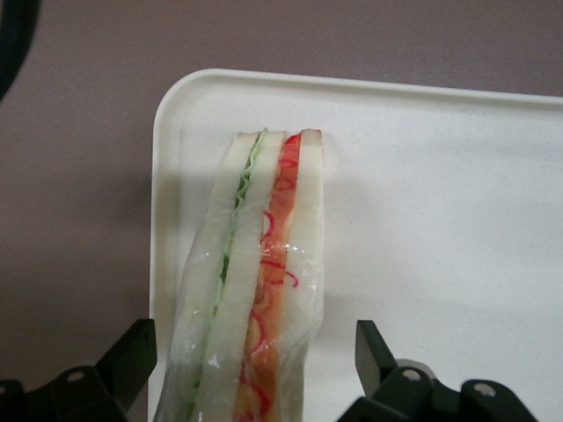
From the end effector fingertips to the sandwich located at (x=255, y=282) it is 0.041 m.
